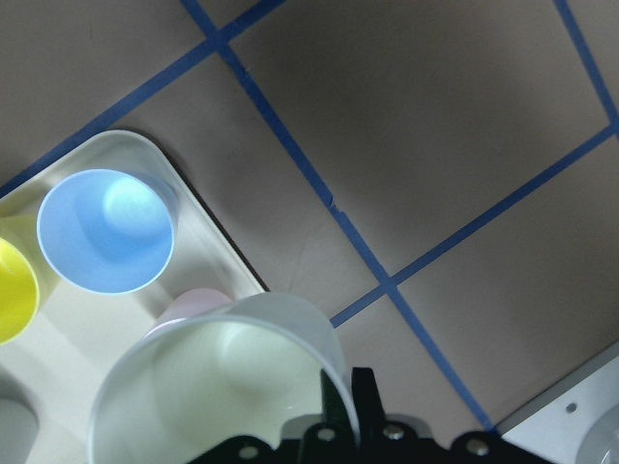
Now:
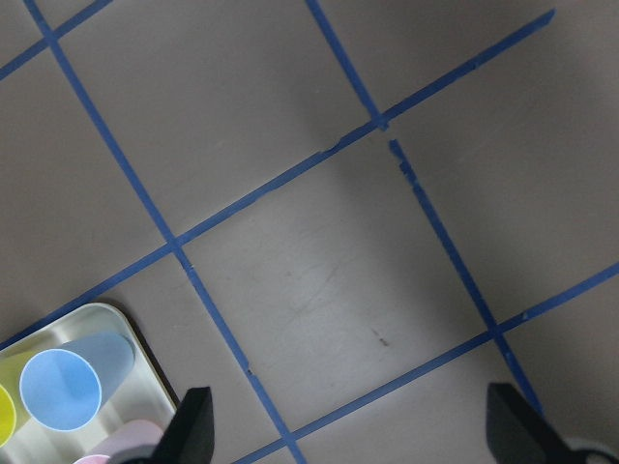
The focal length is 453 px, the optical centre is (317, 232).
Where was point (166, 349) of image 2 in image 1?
[221, 192]
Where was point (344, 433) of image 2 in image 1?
[450, 267]
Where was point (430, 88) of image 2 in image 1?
out of view
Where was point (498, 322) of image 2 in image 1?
out of view
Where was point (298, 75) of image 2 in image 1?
out of view
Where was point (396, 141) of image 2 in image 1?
out of view
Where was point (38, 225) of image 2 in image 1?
out of view
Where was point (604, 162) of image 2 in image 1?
out of view
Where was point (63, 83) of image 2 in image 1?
out of view
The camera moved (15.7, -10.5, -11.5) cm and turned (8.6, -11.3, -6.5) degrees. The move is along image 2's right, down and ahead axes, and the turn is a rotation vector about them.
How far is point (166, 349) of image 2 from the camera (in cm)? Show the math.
Match in image 1: (221, 192)
Lens distortion: small
With the camera's turn undone = (221, 192) rotated by (-8.6, 11.3, 6.5) degrees = (313, 255)
Shift in x = 313 - 166 = 147 px
Pixels from centre = 313 - 317 = -4 px
Depth = (focal length * move right - pixels from centre * move ahead) / shift = (453 * 15.7 - (-4) * (-11.5)) / 147 = (7112.1 - 46) / 147 = 7066.1 / 147 = 48.1 cm
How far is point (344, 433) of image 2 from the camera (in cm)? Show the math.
Match in image 1: (450, 267)
Lens distortion: small
With the camera's turn undone = (450, 267) rotated by (-8.6, 11.3, 6.5) degrees = (550, 365)
Shift in x = 550 - 344 = 206 px
Pixels from centre = 550 - 317 = 233 px
Depth = (focal length * move right - pixels from centre * move ahead) / shift = (453 * 15.7 - 233 * (-11.5)) / 206 = (7112.1 - (-2679.5)) / 206 = 9791.6 / 206 = 47.5 cm
